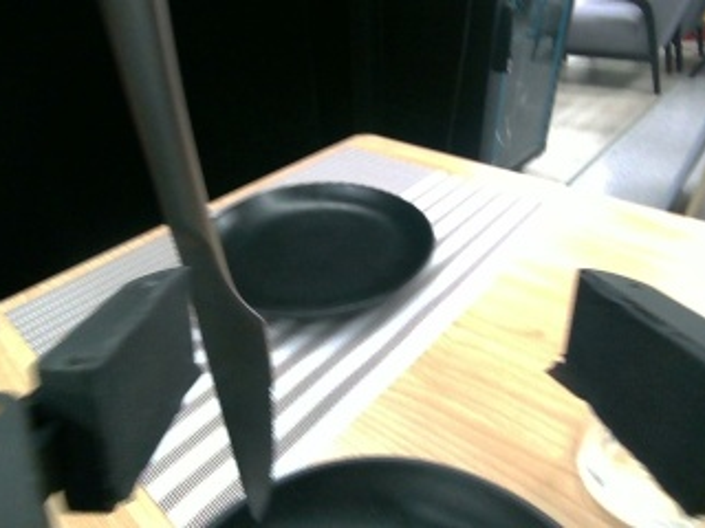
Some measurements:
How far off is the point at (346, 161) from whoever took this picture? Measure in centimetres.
Seen from the camera, the point at (346, 161) lies at a depth of 62.6 cm.
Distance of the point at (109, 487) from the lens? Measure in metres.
The camera is separated from the point at (109, 487) by 0.064 m.
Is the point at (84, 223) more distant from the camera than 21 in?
yes
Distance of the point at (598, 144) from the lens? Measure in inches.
From the viewpoint of this photo, the point at (598, 144) is 90.6 in away.
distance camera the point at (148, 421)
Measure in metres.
Measured from the camera, the point at (148, 421) is 0.074 m away.
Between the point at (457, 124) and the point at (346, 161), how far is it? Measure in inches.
A string stretched from the point at (346, 161) to the point at (457, 124) would measure 39.4 in.
